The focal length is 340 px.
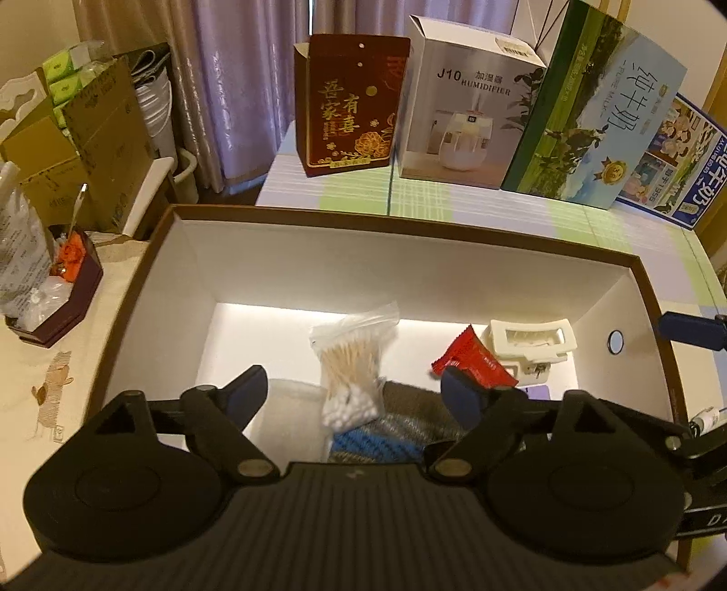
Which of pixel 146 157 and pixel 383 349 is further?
pixel 146 157

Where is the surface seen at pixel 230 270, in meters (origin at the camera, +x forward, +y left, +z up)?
(0.241, 0.093, 0.013)

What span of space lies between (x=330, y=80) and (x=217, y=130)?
122.4 cm

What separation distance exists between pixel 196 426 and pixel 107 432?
0.028 meters

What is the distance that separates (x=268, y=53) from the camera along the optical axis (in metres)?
1.037

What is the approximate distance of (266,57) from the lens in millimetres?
1052

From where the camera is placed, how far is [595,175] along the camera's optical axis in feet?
1.183

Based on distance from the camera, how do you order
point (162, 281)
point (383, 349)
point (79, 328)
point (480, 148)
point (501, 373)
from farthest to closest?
point (79, 328)
point (480, 148)
point (383, 349)
point (501, 373)
point (162, 281)

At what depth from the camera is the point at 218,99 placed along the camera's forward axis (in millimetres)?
1150

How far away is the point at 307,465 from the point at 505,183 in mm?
428

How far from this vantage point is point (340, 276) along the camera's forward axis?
0.238 metres

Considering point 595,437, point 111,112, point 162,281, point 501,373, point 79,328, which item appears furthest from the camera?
point 111,112

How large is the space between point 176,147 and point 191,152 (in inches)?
3.12

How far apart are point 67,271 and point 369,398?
75.4 cm

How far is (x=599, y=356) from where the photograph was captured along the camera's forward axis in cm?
23.5

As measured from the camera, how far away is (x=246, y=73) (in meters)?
1.093

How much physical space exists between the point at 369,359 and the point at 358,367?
10mm

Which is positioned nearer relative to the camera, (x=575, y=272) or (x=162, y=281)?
(x=162, y=281)

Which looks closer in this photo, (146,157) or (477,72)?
(477,72)

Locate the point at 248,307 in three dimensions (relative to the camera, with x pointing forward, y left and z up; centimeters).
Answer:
(28.5, 9.3, -1.7)

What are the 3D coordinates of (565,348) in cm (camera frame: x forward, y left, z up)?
(25.2, -18.3, -5.3)

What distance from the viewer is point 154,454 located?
0.056m

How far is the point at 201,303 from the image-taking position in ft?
0.817
